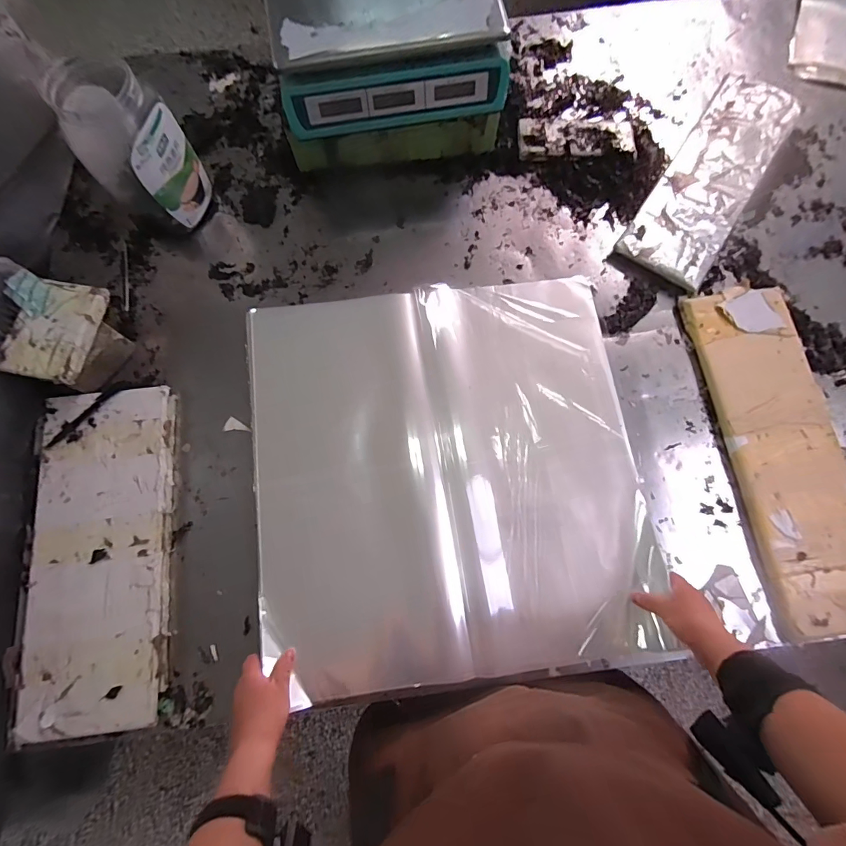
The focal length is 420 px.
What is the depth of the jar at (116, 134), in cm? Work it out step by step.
Edges: (59, 59), (201, 224)
Real size ≈ 32.3 cm
Apparent size = sqrt((201 - 59)^2 + (224 - 59)^2) = 218 px
Depth = focal length * real size / apparent size = 420 * 32.3 / 218 = 62.2 cm
